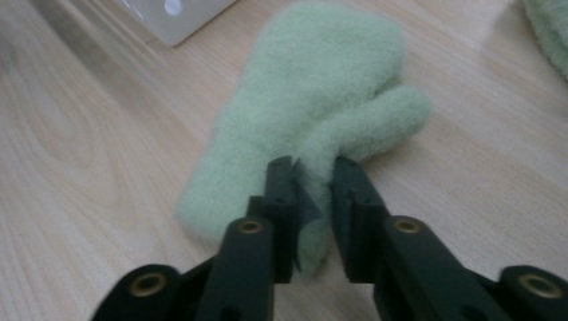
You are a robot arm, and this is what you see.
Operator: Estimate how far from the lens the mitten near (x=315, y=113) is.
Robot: 10.7 cm
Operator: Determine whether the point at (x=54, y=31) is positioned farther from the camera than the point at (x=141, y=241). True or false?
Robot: true
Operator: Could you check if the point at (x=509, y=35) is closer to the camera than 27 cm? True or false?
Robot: true
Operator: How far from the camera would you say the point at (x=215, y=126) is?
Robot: 12.6 cm
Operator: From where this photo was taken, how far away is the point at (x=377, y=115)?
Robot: 9.8 cm
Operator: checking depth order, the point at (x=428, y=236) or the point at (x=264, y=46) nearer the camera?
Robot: the point at (x=428, y=236)
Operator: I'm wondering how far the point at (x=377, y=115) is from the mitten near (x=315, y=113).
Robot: 2.2 cm
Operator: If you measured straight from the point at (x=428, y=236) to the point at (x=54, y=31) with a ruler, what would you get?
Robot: 25.1 cm
